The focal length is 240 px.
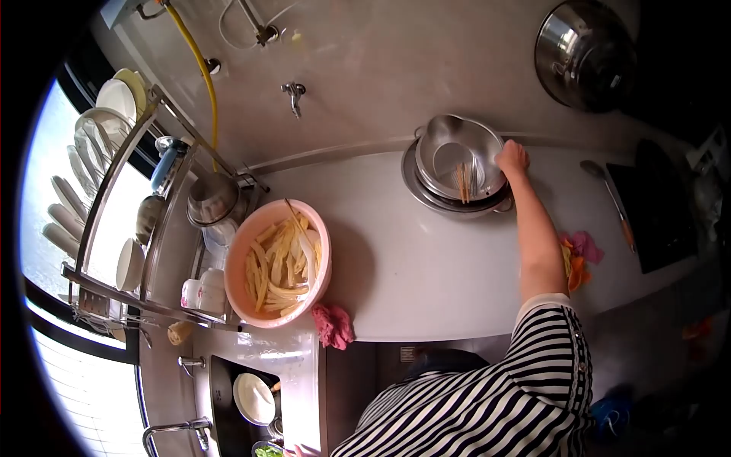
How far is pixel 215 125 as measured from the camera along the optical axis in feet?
1.67

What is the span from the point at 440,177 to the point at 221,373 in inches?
41.88

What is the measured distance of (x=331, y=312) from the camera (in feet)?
1.85

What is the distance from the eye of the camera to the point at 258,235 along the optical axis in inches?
25.50

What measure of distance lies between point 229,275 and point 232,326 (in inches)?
6.82

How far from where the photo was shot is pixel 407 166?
60.5 centimetres

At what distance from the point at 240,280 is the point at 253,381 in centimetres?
45.2

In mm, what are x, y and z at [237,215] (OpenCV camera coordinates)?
(-475, -76, 684)

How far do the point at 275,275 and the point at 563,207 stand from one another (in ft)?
2.98

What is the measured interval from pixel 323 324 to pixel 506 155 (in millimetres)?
578

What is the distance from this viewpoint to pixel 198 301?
541 mm

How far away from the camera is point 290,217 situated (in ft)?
2.03

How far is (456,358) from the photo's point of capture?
1.514ft

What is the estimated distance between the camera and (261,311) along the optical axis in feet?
1.76

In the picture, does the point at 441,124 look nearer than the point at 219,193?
Yes

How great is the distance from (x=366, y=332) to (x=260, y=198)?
607mm

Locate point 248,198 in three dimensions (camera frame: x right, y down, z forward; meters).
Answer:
(-0.451, -0.136, 0.713)

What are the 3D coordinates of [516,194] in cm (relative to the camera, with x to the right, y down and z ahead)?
(26.9, -8.6, 39.5)

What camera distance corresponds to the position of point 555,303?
218 millimetres
